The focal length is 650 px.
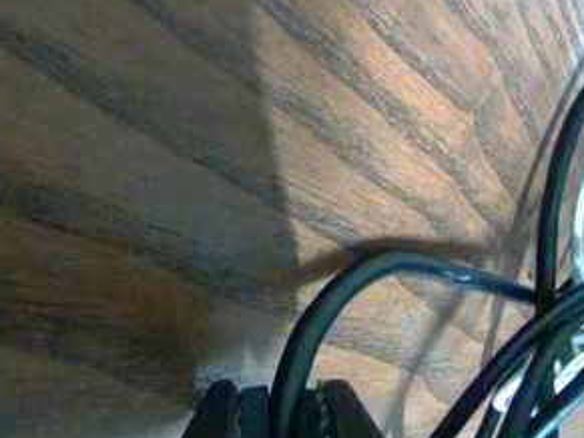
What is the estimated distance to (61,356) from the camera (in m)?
0.074

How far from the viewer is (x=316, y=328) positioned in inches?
3.99

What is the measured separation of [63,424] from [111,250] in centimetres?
2.3

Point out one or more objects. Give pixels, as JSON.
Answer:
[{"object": "black strand", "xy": [328, 308]}]

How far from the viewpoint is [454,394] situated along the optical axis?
18.0cm

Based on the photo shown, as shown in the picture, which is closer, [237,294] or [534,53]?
[237,294]

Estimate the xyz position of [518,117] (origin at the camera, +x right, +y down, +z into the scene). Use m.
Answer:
(0.049, -0.022, 0.142)

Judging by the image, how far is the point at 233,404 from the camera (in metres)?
0.084

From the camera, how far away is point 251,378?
106 millimetres

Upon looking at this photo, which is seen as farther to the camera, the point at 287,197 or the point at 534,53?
the point at 534,53

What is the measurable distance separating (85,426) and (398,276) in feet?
0.213

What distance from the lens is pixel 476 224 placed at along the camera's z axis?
14.9 centimetres

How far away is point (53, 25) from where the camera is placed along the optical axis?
57 millimetres

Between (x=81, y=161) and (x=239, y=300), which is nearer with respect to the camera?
(x=81, y=161)

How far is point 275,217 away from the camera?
0.305 feet

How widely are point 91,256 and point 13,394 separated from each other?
0.057 ft

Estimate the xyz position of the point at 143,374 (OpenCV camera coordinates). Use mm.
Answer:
(-19, 20, 86)

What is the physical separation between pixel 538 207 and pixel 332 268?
0.091 metres
